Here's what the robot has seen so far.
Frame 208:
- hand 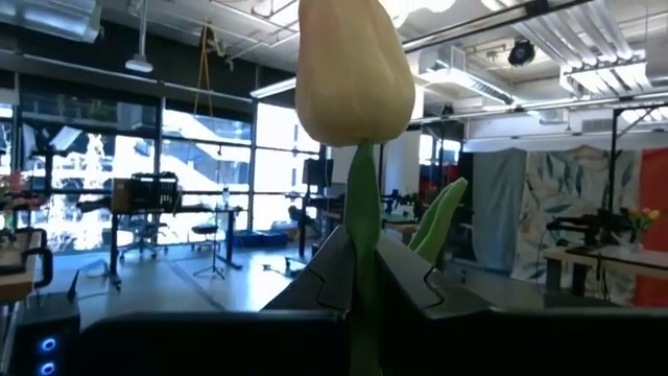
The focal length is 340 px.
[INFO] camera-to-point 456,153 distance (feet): 17
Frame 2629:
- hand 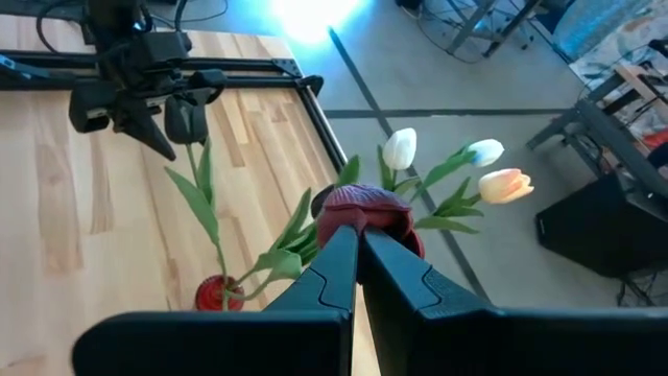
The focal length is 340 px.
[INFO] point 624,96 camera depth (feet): 8
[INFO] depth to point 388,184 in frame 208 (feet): 15
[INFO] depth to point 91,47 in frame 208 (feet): 14
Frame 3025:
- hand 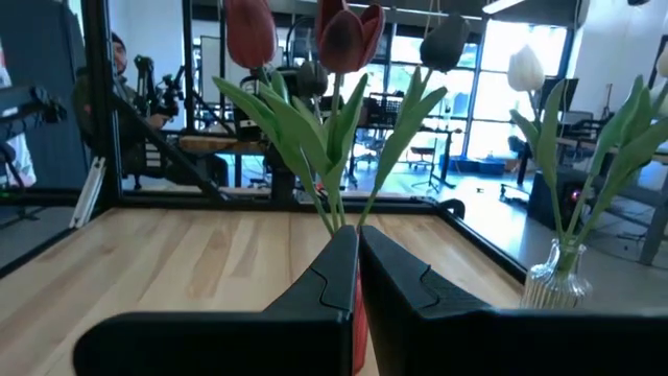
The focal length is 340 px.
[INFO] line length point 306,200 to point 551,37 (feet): 17
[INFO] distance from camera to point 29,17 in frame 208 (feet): 11
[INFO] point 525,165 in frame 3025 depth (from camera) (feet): 14
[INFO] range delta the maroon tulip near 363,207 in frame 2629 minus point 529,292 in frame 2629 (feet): -6
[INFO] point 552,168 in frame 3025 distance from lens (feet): 1
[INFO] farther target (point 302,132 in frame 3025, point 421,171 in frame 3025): point 421,171 in frame 3025
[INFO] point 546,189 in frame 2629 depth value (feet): 8
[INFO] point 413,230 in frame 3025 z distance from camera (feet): 2
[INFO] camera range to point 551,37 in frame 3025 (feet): 15
